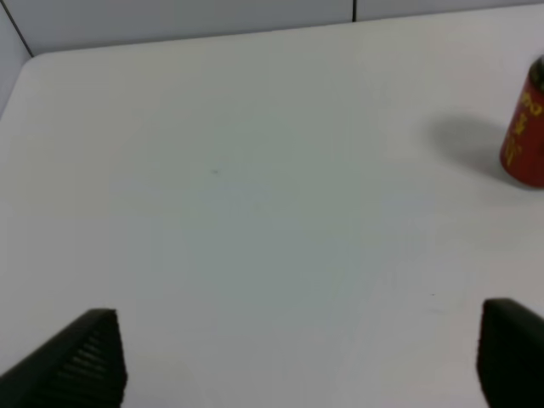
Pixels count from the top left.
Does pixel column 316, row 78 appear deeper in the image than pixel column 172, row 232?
yes
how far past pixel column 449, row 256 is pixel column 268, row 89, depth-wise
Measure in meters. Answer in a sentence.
The front-to-back separation from pixel column 449, row 256 back to pixel column 268, row 89 is 0.149 metres.
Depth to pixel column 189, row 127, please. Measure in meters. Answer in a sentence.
In camera coordinates, pixel column 189, row 127 has a depth of 0.507 metres.
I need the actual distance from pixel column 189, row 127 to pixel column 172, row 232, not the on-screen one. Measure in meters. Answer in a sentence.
Measured point to point, pixel column 189, row 127 and pixel column 172, row 232 are 0.128 metres apart.
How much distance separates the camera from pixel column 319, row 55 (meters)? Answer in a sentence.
The depth of pixel column 319, row 55 is 0.571 metres.
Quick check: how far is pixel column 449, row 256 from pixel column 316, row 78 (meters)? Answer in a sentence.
The estimated distance from pixel column 316, row 78 to pixel column 449, row 256 is 0.245 metres.
